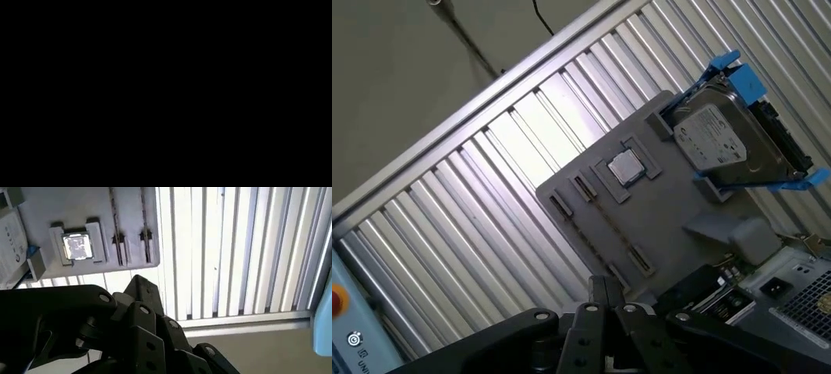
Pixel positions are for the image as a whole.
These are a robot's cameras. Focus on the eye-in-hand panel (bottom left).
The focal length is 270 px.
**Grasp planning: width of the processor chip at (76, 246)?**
3.4 centimetres

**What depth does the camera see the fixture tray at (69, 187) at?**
32.0 centimetres

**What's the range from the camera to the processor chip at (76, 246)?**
34.7 centimetres

